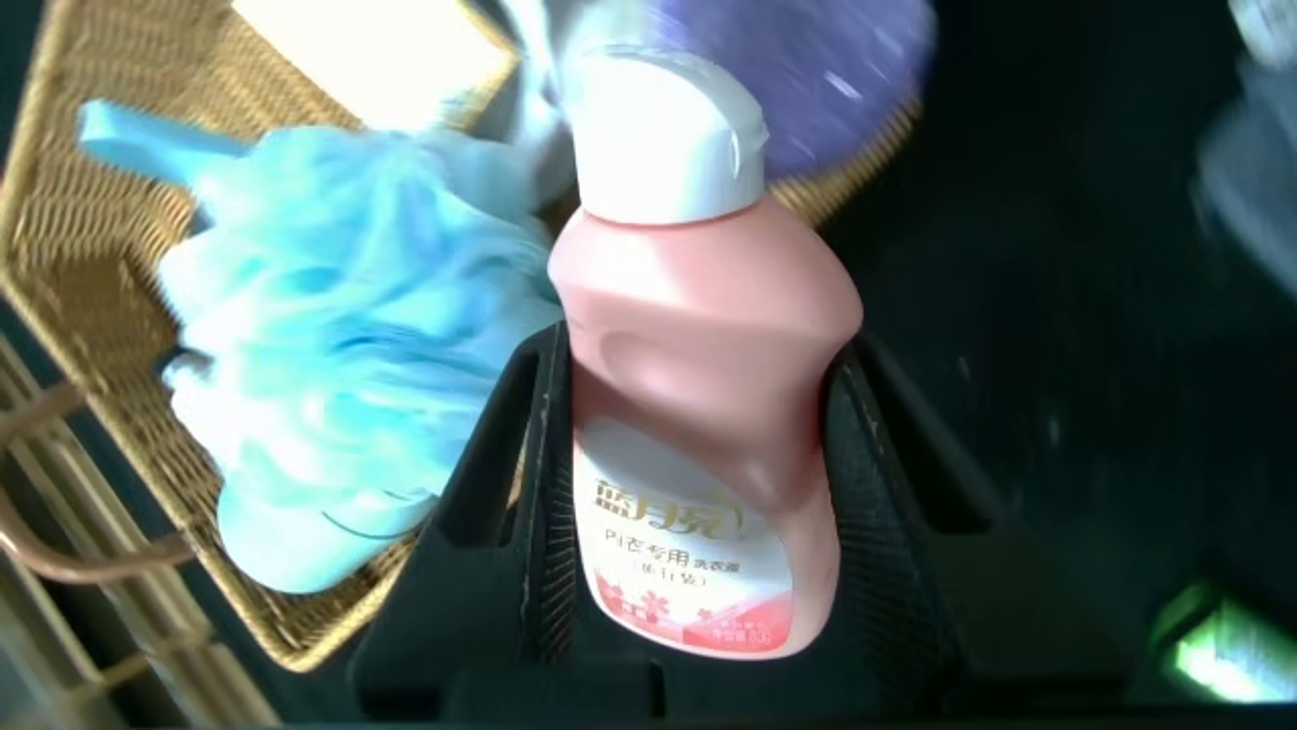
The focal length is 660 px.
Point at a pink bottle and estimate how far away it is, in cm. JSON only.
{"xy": [710, 295], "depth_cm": 9.6}
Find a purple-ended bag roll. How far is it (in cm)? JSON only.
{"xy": [825, 57], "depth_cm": 14.1}
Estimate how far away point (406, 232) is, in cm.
20.0
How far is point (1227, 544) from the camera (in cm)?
21.0
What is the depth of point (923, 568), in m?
0.072
